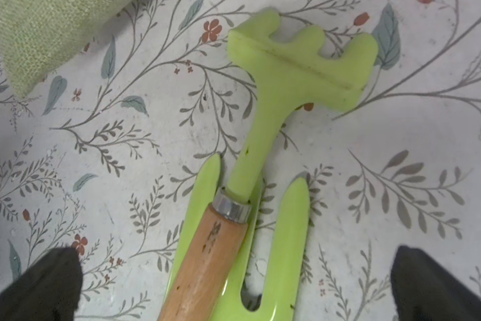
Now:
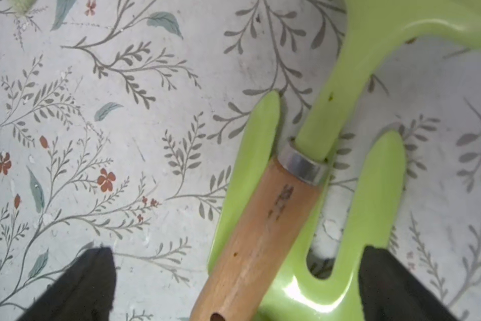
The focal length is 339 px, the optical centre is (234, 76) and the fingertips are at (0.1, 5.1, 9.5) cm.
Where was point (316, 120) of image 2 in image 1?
[239, 170]
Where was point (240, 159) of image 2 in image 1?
[189, 212]
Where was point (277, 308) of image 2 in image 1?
out of view
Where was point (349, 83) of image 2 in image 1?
[261, 141]
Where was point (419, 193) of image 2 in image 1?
[323, 228]
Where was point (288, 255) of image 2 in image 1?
[223, 289]
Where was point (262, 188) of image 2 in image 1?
[200, 229]
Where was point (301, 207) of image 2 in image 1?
[229, 241]
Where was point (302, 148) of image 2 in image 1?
[229, 193]
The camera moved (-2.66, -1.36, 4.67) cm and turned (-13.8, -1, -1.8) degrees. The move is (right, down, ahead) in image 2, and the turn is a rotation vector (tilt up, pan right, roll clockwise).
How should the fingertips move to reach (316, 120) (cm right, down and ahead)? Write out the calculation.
Match in image 1: (239, 170)
Lens distortion: small
With the camera's turn undone = (239, 170) rotated by (13.8, 1, 1.8) degrees = (243, 86)
Shift in x = 243 − 316 = -73 px
Pixels from centre = 243 − 234 = 9 px
Depth = (focal length × move right − pixels from centre × move ahead) / shift = (339 × (-2.66) − 9 × 4.67) / (-73) = (-901.74 − 42.03) / (-73) = -943.77 / (-73) = 12.9 cm
Right of the camera = (x − centre x) × depth / focal length = (316 − 234) × 12.9 / 339 = 3.1 cm
Down from the camera = (y − centre y) × depth / focal length = (120 − 76) × 12.9 / 339 = 1.7 cm
Offset = (right, down, depth) − fingertips = (3.1, 1.7, 12.9) − (0.1, 5.1, 9.5) = (3.0, -3.4, 3.4) cm
Between the fingers? no
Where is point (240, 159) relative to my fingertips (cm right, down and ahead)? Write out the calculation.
Match in image 1: (189, 212)
Lens distortion: small
With the camera's turn undone = (189, 212) rotated by (13.8, 1, 1.8) degrees = (195, 123)
Shift in x = 195 − 240 = -45 px
Pixels from centre = 195 − 234 = -39 px
Depth = (focal length × move right − pixels from centre × move ahead) / shift = (339 × (-2.66) − (-39) × 4.67) / (-45) = (-901.74 − (-182.13)) / (-45) = -719.61 / (-45) = 16.0 cm
Right of the camera ≈ 0.3 cm
Down from the camera ≈ 3.7 cm
Offset = (right, down, depth) − fingertips = (0.3, 3.7, 16.0) − (0.1, 5.1, 9.5) = (0.2, -1.4, 6.5) cm
Between the fingers? no
